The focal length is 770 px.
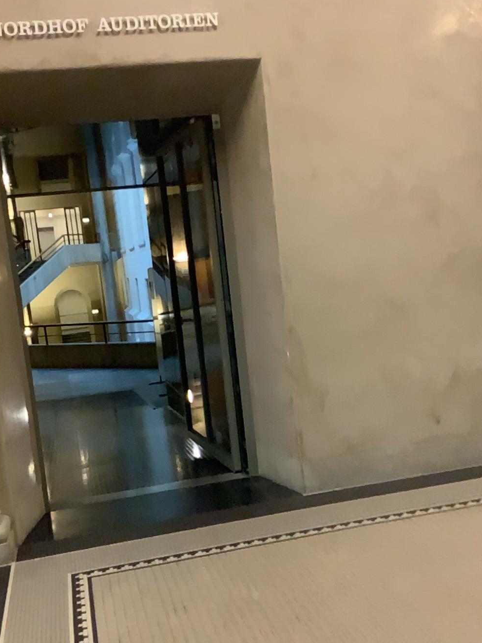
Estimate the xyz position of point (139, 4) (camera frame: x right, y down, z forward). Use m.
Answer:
(-0.59, -1.84, 4.51)

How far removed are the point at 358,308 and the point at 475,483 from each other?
4.24 ft

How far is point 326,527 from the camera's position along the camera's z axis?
4.24m

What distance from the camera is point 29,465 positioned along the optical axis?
15.8 feet

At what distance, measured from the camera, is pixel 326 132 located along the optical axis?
15.9 feet

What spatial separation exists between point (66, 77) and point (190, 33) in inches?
30.4

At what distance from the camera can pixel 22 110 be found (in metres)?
4.95

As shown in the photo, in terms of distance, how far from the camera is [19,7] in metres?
4.34

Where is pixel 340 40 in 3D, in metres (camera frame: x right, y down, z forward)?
(0.62, -1.75, 4.89)

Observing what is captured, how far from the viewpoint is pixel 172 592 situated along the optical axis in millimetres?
3581

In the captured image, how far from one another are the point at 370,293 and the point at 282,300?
0.59 m

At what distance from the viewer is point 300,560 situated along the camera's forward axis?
12.5ft

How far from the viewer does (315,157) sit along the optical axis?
4815 mm

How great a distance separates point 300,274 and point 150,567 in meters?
1.97

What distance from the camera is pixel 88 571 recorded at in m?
3.92

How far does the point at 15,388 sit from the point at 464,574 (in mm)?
2861

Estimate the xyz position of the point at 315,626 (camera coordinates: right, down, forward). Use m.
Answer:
(0.30, 1.24, 3.14)
